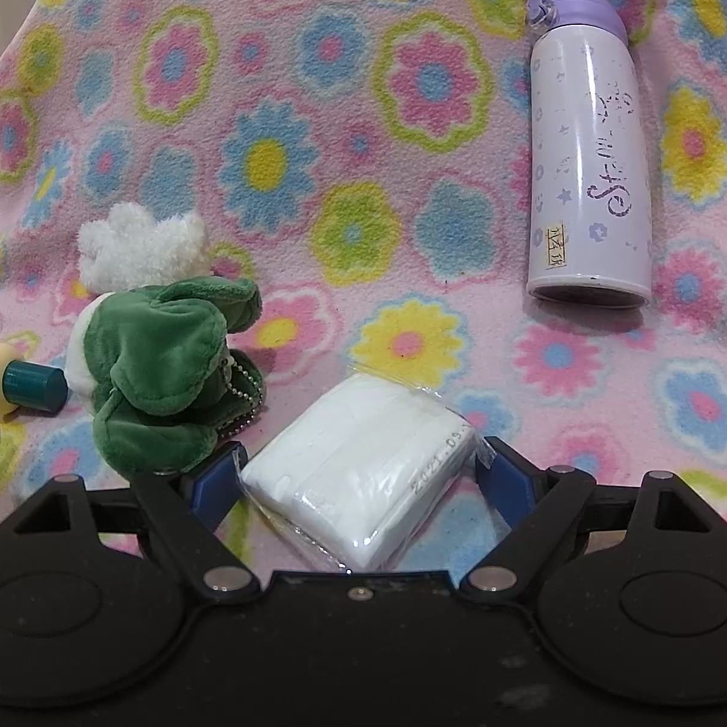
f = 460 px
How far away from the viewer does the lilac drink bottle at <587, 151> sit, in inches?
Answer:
7 in.
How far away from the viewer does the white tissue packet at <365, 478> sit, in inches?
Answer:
4 in.
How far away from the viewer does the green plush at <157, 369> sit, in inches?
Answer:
5 in.
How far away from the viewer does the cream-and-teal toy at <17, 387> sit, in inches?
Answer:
7 in.
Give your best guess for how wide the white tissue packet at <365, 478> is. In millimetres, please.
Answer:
56 mm.
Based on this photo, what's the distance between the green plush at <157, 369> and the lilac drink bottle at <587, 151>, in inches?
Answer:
8 in.
